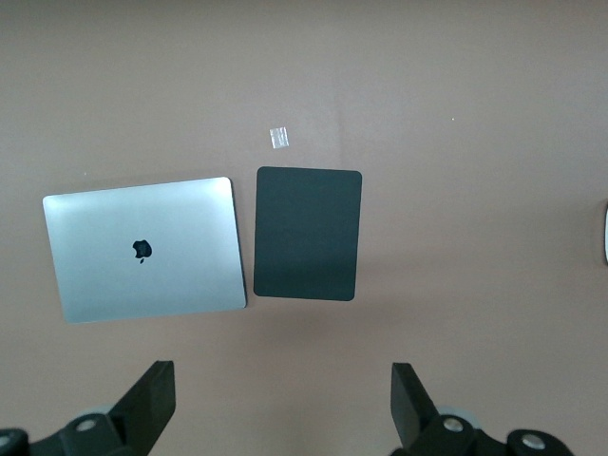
<question>Please identify which of the surface at column 560, row 311 and the surface at column 92, row 414 is nearest the camera.</question>
<answer>the surface at column 92, row 414</answer>
<question>the surface at column 343, row 119 further than 200 mm from cam</question>
<answer>yep</answer>
<question>Work out how far the surface at column 366, row 338 is from the camera's viewpoint.</question>
<answer>599 mm</answer>
